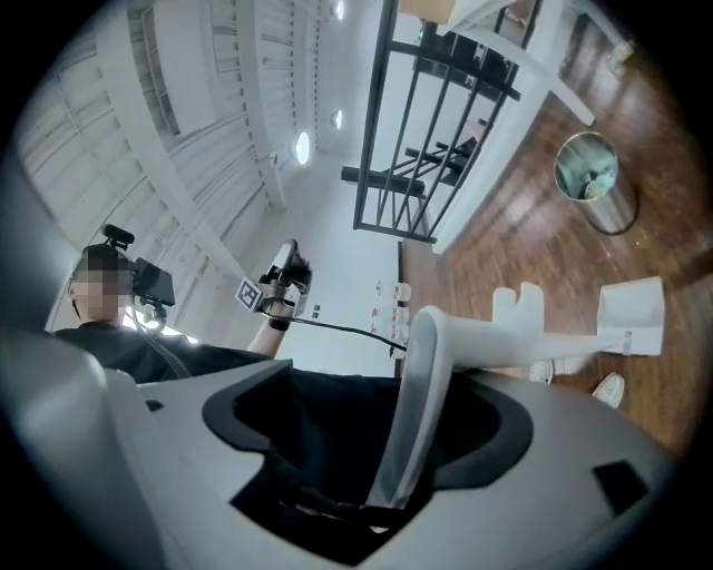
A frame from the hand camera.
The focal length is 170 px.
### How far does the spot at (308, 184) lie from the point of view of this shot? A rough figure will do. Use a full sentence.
The spot at (308, 184) is at a depth of 397 cm.

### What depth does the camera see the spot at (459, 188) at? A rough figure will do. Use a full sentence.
In this image, the depth of the spot at (459, 188) is roughly 121 cm.

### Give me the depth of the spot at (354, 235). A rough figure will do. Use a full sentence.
Relative to the camera, the spot at (354, 235) sits at a depth of 330 cm.

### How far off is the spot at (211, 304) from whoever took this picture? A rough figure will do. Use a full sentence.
The z-distance from the camera to the spot at (211, 304) is 216 cm.

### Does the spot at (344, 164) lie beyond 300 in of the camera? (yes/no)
no

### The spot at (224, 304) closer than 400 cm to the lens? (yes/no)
yes

